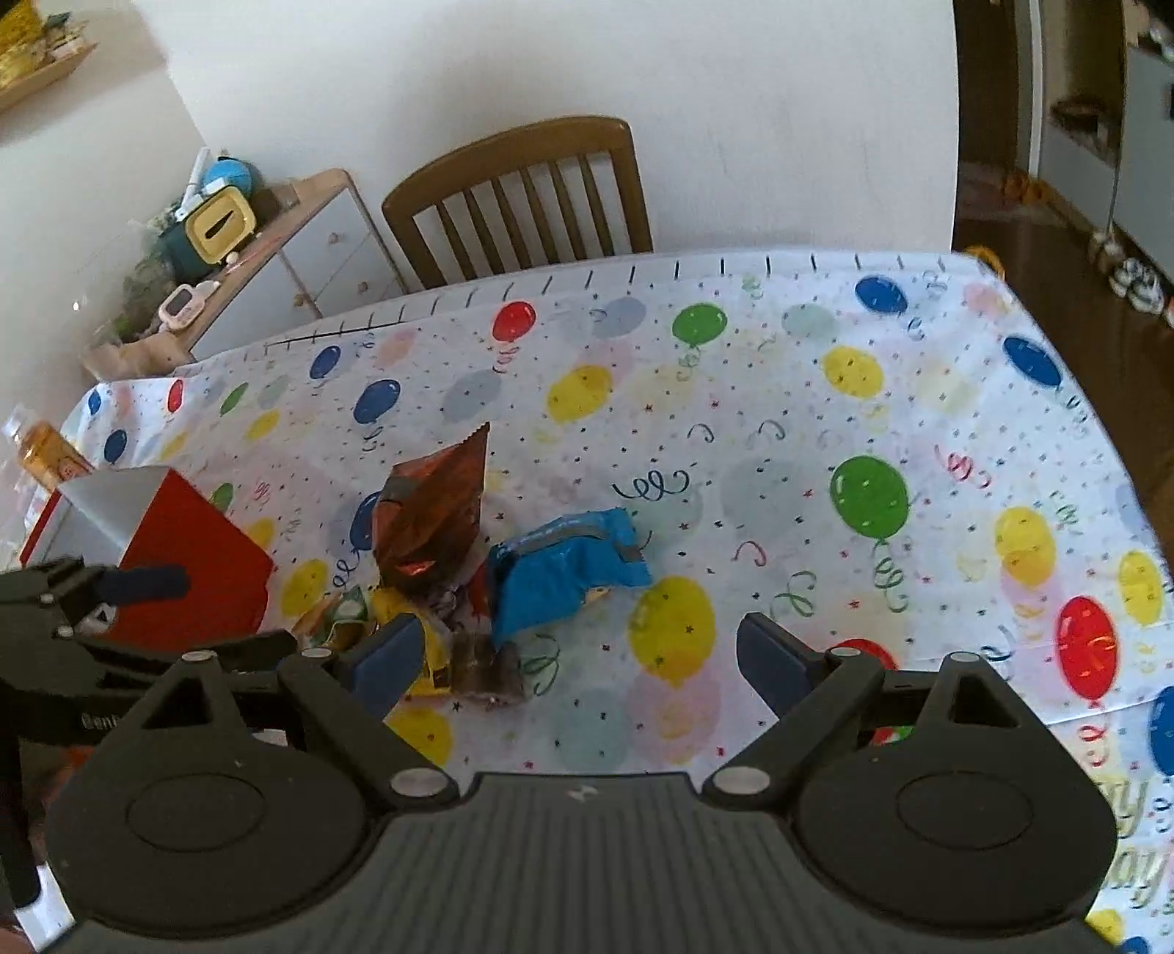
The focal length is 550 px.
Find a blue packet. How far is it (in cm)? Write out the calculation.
Location: (540, 574)
Opposite edges: (540, 528), (574, 612)
Size in the image = sqrt((574 - 540)**2 + (612 - 528)**2) = 91 px
Physical size ~ 4.0 cm
Depth = focal length * physical size / size in the image = 550 * 4.0 / 91 = 24.2 cm
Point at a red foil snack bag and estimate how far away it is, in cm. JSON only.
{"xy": [425, 525], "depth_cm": 24.0}
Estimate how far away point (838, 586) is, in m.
0.228
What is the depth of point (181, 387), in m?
0.564
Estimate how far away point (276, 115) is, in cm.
84.9
